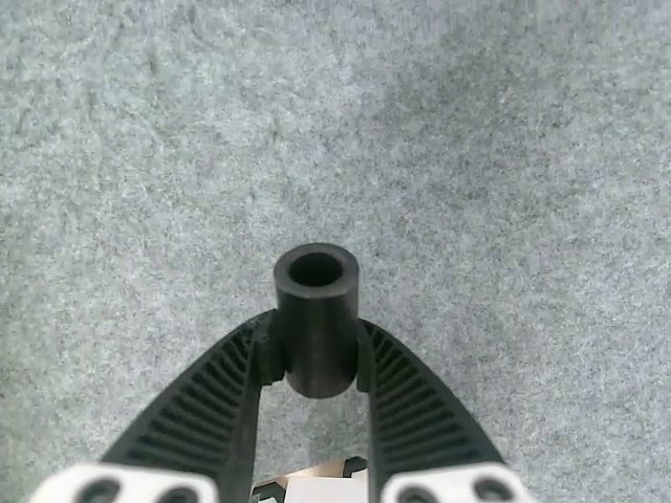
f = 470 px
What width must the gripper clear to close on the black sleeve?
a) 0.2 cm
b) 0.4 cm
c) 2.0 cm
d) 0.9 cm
c
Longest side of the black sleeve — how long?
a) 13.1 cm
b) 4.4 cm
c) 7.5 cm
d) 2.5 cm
b
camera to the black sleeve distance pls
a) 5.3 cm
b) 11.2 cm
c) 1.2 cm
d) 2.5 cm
b
